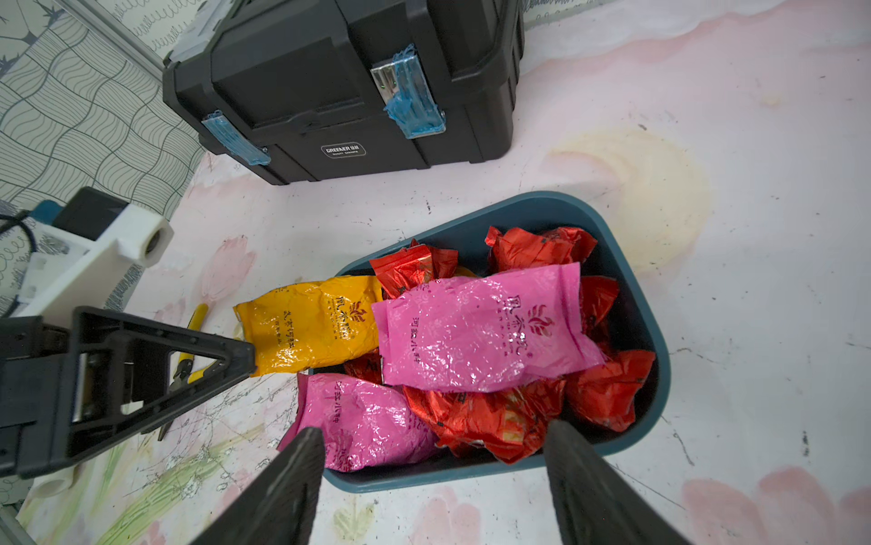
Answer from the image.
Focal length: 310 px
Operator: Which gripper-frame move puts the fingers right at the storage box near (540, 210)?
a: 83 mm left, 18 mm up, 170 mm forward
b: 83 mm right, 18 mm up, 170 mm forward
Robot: b
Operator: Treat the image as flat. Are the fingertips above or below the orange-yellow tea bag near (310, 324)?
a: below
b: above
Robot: a
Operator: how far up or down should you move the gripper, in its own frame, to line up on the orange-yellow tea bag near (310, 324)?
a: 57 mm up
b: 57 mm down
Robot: b
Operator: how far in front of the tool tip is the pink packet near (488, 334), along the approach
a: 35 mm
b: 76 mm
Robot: b
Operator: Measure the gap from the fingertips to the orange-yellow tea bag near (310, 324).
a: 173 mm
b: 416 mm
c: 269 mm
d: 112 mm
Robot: a
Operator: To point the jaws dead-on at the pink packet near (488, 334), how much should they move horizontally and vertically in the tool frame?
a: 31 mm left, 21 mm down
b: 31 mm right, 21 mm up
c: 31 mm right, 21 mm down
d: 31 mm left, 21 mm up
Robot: c
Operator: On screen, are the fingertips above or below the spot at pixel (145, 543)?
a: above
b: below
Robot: a
